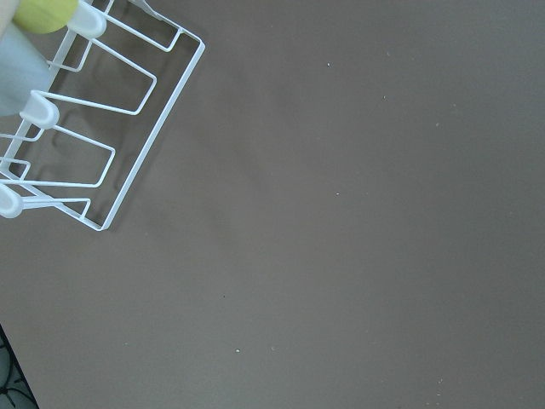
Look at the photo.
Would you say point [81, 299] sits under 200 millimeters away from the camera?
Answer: No.
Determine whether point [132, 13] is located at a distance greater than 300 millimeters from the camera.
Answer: Yes.
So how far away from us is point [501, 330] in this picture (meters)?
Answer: Around 0.414 meters.
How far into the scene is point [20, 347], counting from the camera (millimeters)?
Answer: Around 451 millimeters.
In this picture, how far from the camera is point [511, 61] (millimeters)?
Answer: Around 392 millimeters.
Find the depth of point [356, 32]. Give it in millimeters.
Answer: Around 399 millimeters.
